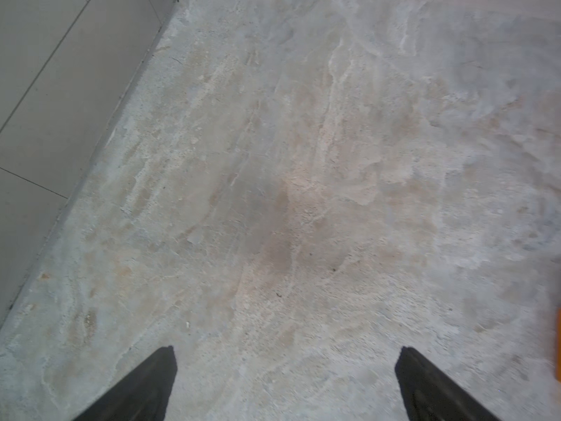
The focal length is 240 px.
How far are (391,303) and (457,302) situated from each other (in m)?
0.062

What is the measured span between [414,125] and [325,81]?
0.119 meters

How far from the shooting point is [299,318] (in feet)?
0.707

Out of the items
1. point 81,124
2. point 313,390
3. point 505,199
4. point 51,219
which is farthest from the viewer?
point 81,124

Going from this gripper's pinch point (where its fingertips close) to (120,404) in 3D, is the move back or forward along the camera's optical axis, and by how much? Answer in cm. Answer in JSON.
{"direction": "back", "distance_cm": 2.9}

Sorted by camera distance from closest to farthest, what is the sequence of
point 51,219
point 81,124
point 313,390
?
point 313,390
point 51,219
point 81,124

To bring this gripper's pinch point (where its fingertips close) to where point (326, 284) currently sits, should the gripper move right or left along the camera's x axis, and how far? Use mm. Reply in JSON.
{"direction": "right", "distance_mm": 43}

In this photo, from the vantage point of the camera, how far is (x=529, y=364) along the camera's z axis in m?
0.193

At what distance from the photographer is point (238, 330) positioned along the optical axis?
21.5cm

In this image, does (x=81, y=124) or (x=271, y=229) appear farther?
(x=81, y=124)

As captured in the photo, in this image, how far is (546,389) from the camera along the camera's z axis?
7.33 inches

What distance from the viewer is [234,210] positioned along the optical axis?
10.02 inches

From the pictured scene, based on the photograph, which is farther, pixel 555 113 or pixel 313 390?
pixel 555 113

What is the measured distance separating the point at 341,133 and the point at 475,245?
0.579ft

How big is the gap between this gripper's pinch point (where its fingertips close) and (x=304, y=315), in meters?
0.132

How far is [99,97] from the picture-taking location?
0.993ft

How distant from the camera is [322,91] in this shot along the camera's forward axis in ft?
0.981

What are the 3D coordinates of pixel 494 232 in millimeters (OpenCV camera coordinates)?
(216, 21, 231)

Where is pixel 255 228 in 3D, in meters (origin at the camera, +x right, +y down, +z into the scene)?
(-0.026, 0.018, 0.246)

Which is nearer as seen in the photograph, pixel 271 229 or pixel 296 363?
pixel 296 363

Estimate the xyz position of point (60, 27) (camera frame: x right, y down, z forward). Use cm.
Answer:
(-23.2, -18.1, 26.7)

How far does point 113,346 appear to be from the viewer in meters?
0.218

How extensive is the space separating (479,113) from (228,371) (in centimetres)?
37.5

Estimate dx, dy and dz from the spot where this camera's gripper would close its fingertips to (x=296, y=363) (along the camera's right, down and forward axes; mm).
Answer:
(13, 72, 112)

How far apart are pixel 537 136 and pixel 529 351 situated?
21.5 cm

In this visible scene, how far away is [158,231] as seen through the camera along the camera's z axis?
0.252m

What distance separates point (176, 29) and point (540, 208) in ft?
1.602
